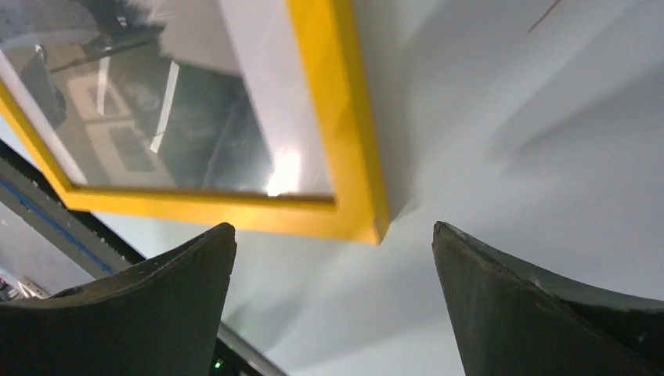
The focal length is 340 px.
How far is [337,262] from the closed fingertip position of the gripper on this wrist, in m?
0.092

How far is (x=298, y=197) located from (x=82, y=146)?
22.7 centimetres

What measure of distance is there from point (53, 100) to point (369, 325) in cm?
31.8

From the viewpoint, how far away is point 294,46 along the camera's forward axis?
16.1 centimetres

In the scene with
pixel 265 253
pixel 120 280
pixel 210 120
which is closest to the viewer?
pixel 120 280

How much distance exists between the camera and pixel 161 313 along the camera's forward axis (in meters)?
0.086

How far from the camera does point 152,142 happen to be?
250mm

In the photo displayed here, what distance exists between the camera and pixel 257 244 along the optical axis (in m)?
0.265

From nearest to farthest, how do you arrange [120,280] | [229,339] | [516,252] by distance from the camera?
[120,280] < [516,252] < [229,339]

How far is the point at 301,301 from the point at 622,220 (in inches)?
8.74

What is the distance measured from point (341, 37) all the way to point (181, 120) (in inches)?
5.36

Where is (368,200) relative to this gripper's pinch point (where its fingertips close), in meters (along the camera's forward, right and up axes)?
(0.021, 0.017, 0.011)

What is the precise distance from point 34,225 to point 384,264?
507 mm

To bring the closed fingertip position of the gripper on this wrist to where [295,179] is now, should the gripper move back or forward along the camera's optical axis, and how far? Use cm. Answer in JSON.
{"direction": "forward", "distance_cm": 5.7}

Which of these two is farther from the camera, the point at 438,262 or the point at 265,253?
the point at 265,253

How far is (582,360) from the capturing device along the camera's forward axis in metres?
0.062

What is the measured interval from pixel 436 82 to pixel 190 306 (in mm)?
126

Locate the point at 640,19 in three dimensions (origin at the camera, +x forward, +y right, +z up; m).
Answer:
(0.107, 0.097, 0.054)

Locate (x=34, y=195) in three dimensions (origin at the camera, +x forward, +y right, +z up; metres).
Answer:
(0.409, -0.369, -0.007)

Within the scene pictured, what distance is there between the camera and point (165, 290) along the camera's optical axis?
87 mm

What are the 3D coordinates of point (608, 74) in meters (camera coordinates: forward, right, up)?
(0.117, 0.096, 0.040)

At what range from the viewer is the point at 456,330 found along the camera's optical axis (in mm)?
122

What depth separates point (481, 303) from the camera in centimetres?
10.0

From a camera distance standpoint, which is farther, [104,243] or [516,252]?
[104,243]

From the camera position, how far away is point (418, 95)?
5.87 inches

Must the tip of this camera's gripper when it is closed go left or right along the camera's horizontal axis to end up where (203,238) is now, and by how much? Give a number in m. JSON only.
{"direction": "left", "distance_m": 0.046}

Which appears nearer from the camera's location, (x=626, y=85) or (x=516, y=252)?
(x=626, y=85)
